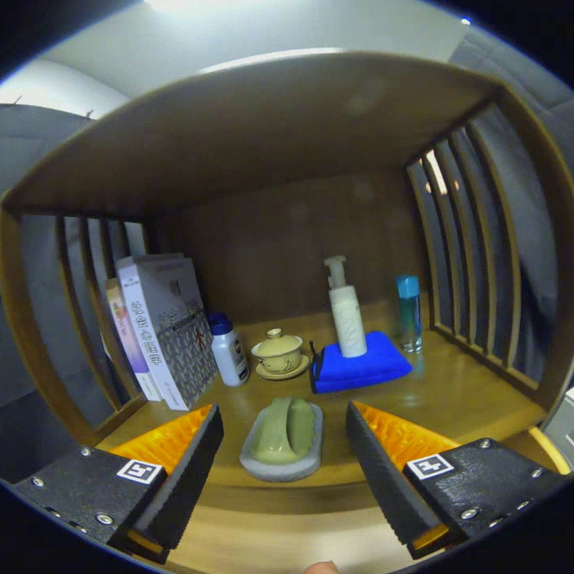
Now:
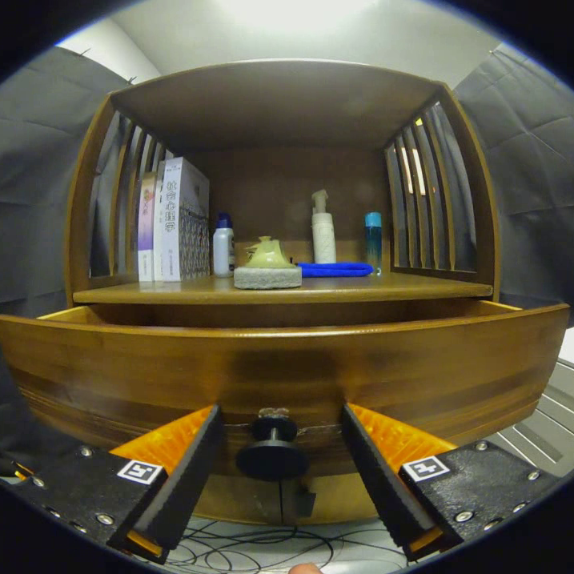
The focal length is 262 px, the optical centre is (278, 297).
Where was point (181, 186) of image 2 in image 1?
[148, 306]
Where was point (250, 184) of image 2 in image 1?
[244, 247]
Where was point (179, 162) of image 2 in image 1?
[134, 272]
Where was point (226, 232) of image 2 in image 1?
[225, 340]
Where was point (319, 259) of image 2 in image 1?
[344, 348]
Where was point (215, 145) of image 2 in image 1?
[185, 202]
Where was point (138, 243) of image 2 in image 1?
[132, 366]
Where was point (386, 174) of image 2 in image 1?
[414, 202]
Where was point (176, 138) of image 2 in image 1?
[132, 208]
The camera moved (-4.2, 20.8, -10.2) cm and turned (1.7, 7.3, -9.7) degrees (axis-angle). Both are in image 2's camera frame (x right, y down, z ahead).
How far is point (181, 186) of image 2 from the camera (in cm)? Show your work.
Same point in image 1: (148, 306)
Lens distortion: too large to triangulate
Depth ≈ 39.3 cm
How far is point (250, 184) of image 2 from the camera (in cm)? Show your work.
Same point in image 1: (244, 247)
Lens distortion: too large to triangulate
Depth ≈ 58.9 cm
